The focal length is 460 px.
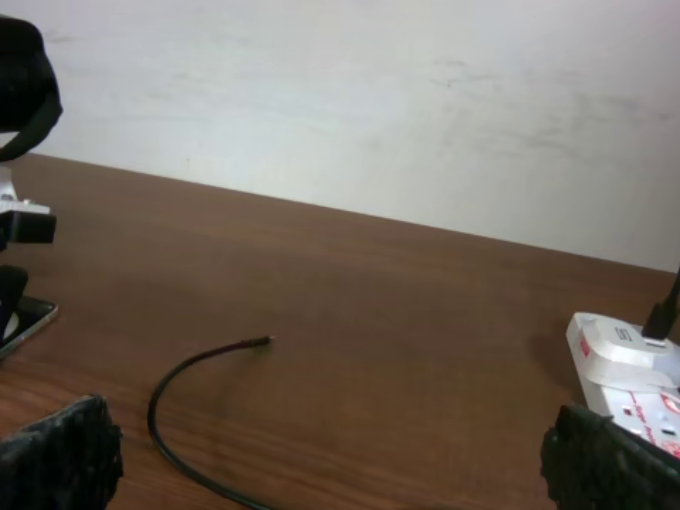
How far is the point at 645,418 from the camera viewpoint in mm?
316

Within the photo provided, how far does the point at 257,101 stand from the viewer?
0.601 meters

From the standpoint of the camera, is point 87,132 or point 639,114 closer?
point 639,114

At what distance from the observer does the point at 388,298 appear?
1.515 feet

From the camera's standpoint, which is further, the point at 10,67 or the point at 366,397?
the point at 366,397

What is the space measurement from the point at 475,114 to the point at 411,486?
43.0cm

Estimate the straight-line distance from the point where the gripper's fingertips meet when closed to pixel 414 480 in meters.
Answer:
0.221

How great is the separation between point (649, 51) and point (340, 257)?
0.397 m

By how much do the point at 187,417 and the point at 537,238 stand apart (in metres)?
0.487

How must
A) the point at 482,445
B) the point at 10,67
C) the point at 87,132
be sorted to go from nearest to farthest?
1. the point at 10,67
2. the point at 482,445
3. the point at 87,132

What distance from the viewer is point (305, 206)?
0.642 m

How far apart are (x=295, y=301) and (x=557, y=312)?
0.270m

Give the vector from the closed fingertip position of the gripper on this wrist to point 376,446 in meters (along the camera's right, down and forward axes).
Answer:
(0.025, 0.092, 0.208)

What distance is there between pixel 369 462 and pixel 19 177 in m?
0.613

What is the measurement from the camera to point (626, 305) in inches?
19.84

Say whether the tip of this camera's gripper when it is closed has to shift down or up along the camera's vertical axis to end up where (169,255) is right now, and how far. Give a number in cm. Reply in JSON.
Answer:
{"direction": "up", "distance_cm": 3.4}

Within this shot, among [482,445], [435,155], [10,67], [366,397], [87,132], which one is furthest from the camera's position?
[87,132]

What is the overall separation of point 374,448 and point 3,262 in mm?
395

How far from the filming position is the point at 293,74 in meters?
0.575

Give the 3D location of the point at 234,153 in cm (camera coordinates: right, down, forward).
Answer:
(-14.7, -14.1, 64.0)

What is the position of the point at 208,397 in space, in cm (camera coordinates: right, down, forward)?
(-9.2, 10.0, 32.3)

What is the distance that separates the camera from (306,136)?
0.608 m

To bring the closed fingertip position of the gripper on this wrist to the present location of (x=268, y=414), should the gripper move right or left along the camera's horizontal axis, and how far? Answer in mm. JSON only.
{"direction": "left", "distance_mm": 48}

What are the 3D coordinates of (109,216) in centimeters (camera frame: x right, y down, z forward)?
(-27.8, -4.7, 55.1)

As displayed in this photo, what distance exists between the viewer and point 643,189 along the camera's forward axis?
55.2 centimetres

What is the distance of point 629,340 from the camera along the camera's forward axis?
0.337 metres

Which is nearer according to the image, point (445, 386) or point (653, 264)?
point (445, 386)
